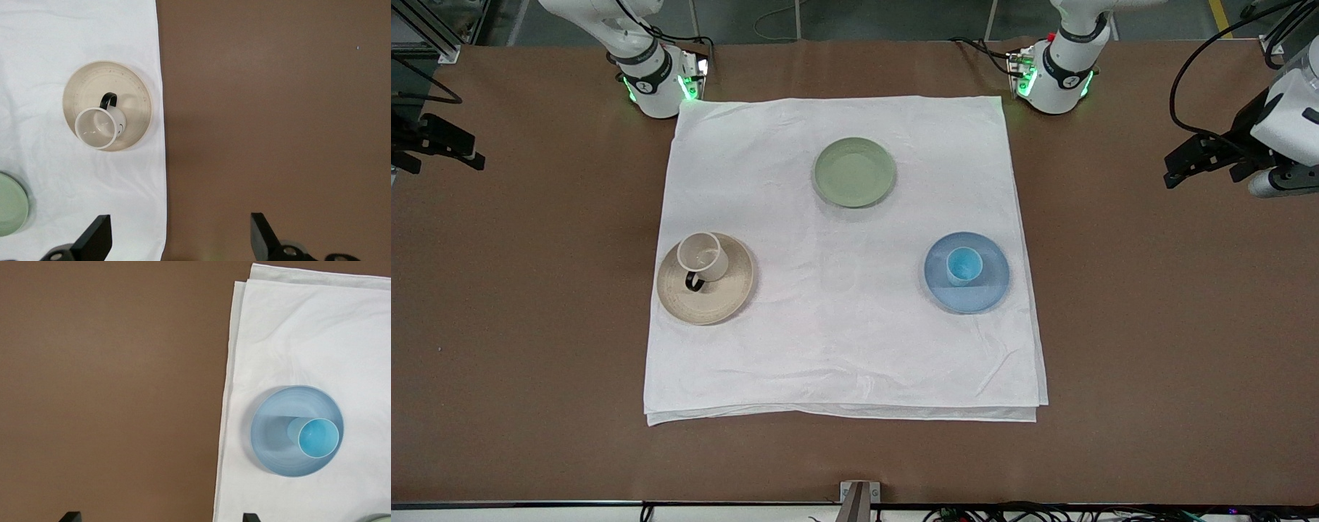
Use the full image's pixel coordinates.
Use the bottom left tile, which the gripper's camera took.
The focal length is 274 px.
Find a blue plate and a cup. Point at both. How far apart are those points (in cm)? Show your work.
Blue plate: pixel (274, 441), depth: about 59.6 cm
Cup: pixel (318, 437), depth: about 53.8 cm
Offset across the image: about 6.8 cm
Depth offset = 59.6 - 53.8 = 5.8 cm
Distance = sqrt(offset across the image^2 + depth offset^2) = sqrt(6.8^2 + 5.8^2) = 8.9 cm
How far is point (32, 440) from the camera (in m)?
0.622
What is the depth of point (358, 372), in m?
0.572
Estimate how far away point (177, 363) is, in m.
0.583
